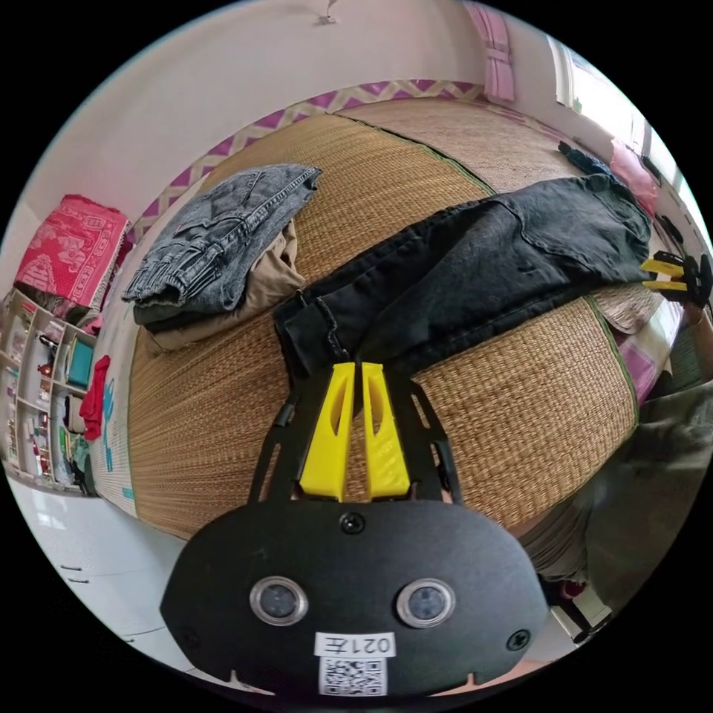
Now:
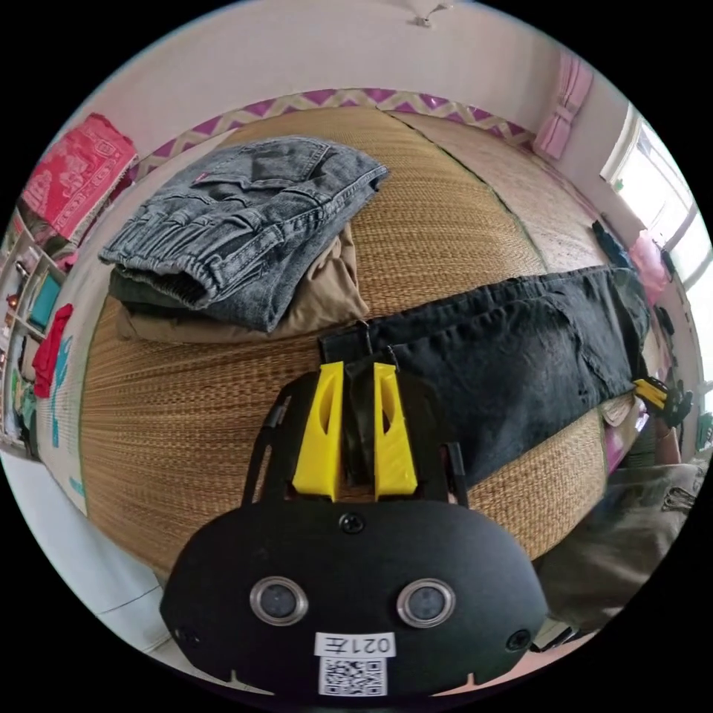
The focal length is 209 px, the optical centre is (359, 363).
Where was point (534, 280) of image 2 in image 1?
[467, 205]
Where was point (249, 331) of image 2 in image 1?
[225, 318]
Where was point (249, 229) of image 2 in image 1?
[198, 251]
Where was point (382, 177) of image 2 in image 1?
[314, 177]
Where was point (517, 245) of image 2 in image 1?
[452, 183]
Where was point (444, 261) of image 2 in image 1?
[371, 222]
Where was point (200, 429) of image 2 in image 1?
[206, 400]
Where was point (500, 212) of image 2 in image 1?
[434, 162]
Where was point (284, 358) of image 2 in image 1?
[254, 332]
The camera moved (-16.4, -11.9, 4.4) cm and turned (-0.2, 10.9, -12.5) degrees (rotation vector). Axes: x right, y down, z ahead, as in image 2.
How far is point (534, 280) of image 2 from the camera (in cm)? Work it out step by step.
Match in image 1: (467, 205)
Lens distortion: too large to triangulate
Depth ≈ 38.4 cm
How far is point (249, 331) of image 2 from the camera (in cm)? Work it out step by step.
Match in image 1: (225, 318)
Lens distortion: too large to triangulate
Depth ≈ 29.6 cm
